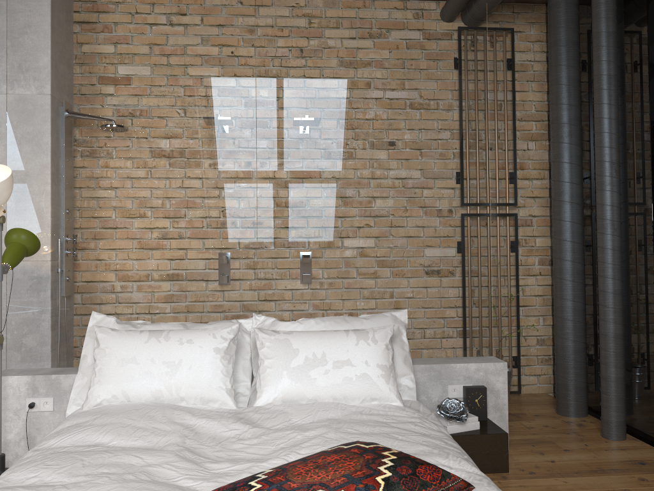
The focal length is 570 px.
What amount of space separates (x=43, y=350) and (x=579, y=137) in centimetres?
366

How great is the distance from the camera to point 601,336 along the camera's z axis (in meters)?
3.41

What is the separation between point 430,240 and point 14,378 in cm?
242

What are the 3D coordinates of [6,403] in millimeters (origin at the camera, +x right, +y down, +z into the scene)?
(-1691, 830, 2984)

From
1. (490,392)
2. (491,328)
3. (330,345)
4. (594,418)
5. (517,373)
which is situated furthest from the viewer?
(517,373)

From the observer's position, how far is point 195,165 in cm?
330

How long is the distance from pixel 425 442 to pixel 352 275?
4.39ft

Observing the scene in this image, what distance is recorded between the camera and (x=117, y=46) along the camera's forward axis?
3.28 m

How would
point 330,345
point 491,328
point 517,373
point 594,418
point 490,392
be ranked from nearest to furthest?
point 330,345
point 490,392
point 491,328
point 594,418
point 517,373

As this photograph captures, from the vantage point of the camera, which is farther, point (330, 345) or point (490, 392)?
point (490, 392)

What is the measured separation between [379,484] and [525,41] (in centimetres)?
413

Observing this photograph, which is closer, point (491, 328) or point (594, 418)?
point (491, 328)

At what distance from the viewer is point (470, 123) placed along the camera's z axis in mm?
3442

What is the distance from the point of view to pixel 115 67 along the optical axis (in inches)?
129

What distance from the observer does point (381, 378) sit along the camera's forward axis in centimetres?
273

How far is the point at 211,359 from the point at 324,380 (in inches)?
21.6

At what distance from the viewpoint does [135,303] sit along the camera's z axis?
10.7 ft

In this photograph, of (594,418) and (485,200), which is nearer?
(485,200)

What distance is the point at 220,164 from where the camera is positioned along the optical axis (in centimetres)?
331

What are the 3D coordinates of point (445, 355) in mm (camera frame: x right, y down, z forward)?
(710, 660, 3393)

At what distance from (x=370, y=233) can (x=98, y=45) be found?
6.29ft

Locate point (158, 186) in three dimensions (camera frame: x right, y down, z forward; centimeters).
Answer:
(-97, -34, 328)

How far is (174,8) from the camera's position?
3.31 metres
